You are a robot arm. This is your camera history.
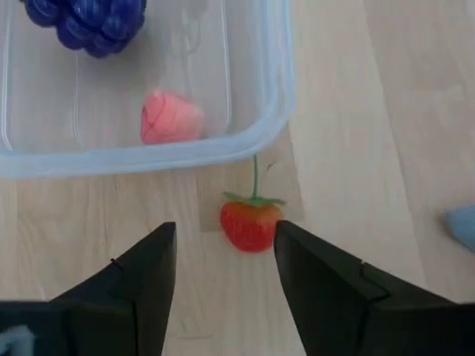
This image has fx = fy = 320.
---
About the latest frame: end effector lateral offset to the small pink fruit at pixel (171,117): left 2.0 cm
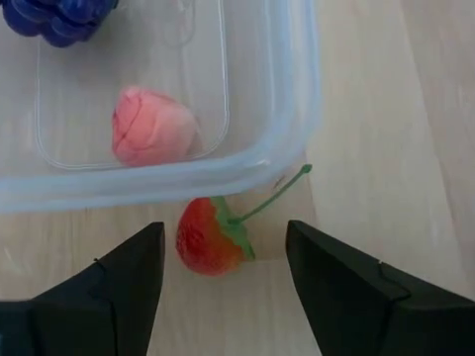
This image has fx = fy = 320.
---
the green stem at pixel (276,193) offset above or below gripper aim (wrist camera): up 0.9 cm
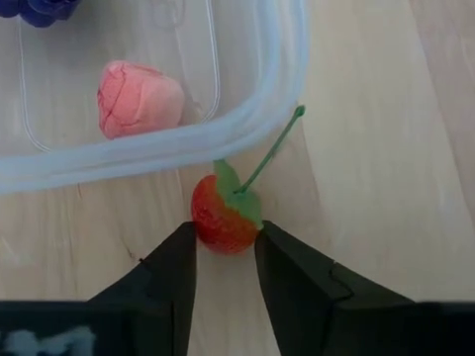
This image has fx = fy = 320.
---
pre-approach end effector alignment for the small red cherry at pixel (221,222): left 0.2 cm; up 0.7 cm
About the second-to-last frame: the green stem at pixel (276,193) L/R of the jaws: right
